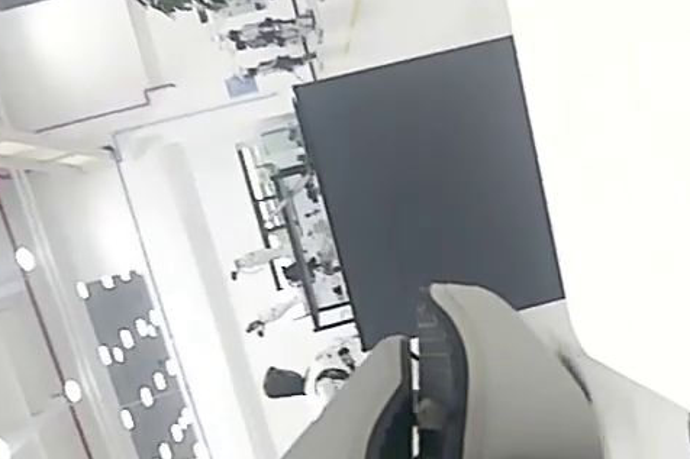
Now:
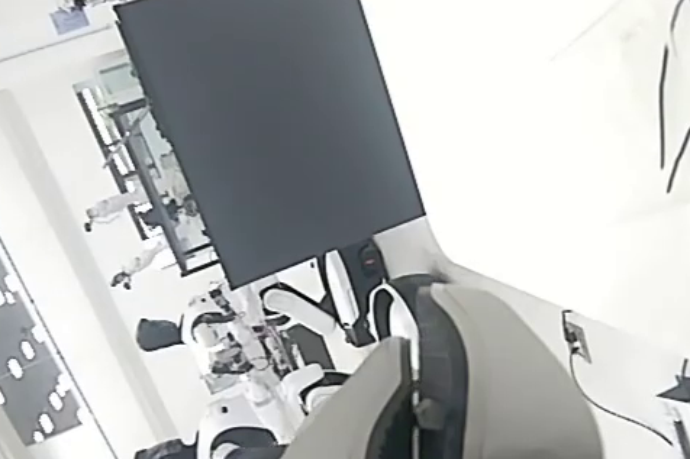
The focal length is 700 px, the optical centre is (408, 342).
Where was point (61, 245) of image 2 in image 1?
[205, 288]
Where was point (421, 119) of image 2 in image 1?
[575, 222]
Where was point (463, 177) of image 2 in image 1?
[611, 281]
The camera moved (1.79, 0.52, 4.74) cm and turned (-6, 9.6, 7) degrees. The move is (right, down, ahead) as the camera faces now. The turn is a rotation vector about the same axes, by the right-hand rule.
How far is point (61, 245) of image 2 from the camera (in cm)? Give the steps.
In image 1: (205, 288)
Lens distortion: too large to triangulate
Estimated depth ~ 596.4 cm
